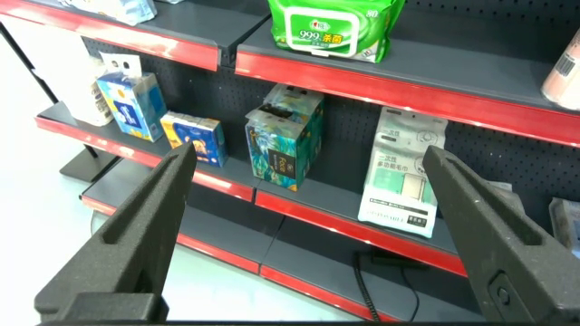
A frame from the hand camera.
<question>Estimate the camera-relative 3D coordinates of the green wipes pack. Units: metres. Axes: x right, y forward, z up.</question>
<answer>(0.052, 0.438, 0.203)</answer>
